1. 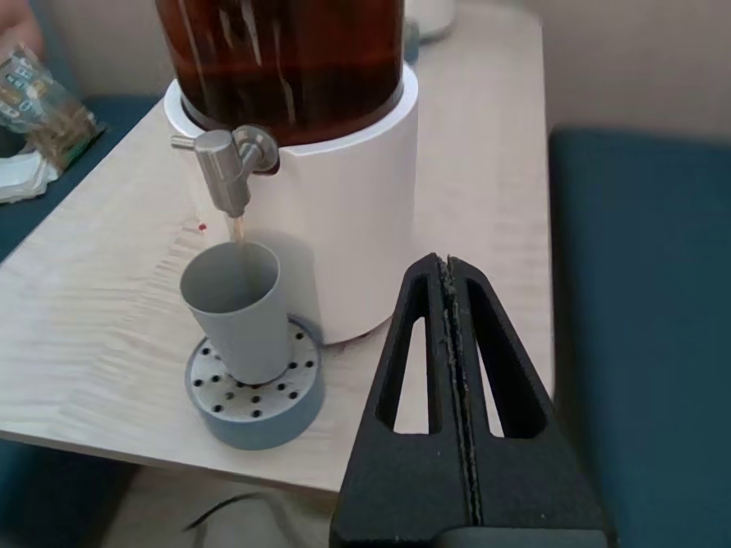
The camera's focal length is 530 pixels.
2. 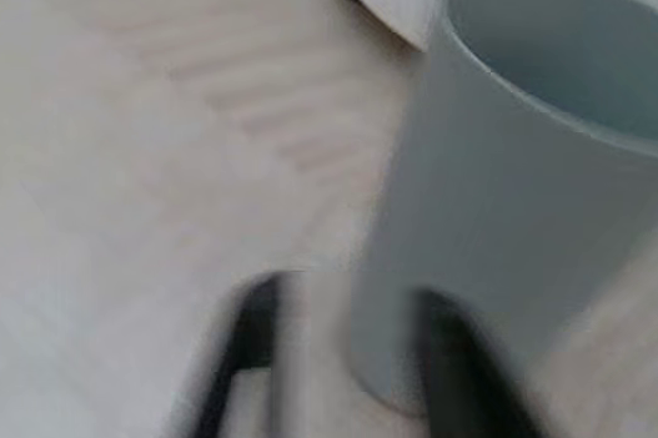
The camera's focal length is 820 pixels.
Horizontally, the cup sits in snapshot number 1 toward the left.
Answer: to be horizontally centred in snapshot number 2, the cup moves left.
